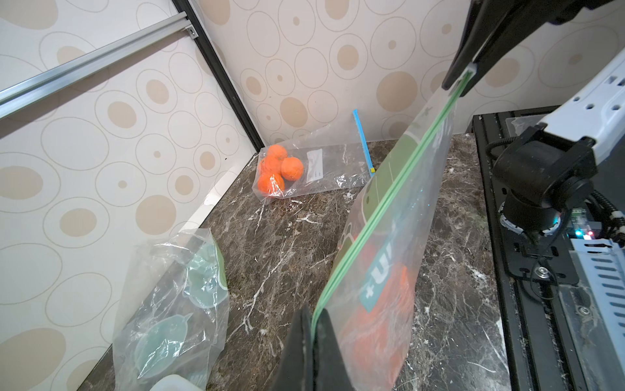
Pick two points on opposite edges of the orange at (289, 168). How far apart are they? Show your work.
True size ≈ 6.6 cm
Opposite edges: (280, 166), (303, 171)
Size in the image = sqrt((303 - 280)^2 + (171 - 166)^2) = 24 px
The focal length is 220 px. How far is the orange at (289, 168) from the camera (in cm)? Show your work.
Depth = focal length * true size / size in the image = 220 * 6.6 / 24 = 60.5 cm
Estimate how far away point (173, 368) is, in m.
0.344
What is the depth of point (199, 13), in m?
0.647
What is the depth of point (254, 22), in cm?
60.8
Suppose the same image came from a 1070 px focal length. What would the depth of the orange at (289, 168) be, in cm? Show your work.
Depth = focal length * true size / size in the image = 1070 * 6.6 / 24 = 294.2 cm
